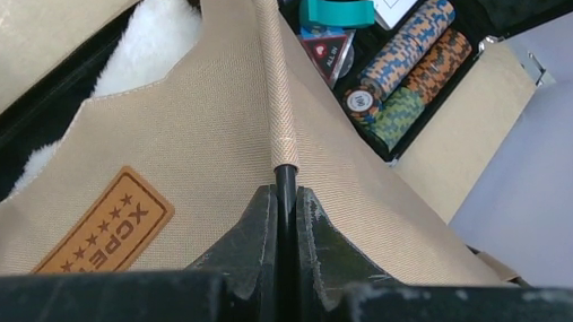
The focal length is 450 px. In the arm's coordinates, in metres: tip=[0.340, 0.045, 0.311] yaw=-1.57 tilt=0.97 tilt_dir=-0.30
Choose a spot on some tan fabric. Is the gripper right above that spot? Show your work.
Tan fabric: pixel (191, 130)
Spot straight below the gripper: (168, 172)
Error right in the image: about -0.025 m, after correcting for the viewing angle (in raw pixels, the point is right of the landing spot)
Error up in the image: about 0.025 m
Image right, in the arm's axes = (cos(yaw), sin(yaw)) = (cos(-1.57), sin(-1.57)) = (0.001, -1.000)
Image up, in the arm's axes = (-sin(yaw), cos(yaw)) = (1.000, 0.001)
Move = error right * image right + error up * image up = -0.025 * (0.001, -1.000) + 0.025 * (1.000, 0.001) = (0.025, 0.025) m
New position = tip + move = (0.340, 0.045) + (0.025, 0.025) = (0.365, 0.070) m
Distance to move = sqrt(0.025^2 + 0.025^2) = 0.035 m
Lined up (within 0.02 m)? 0.035 >= 0.02, so no
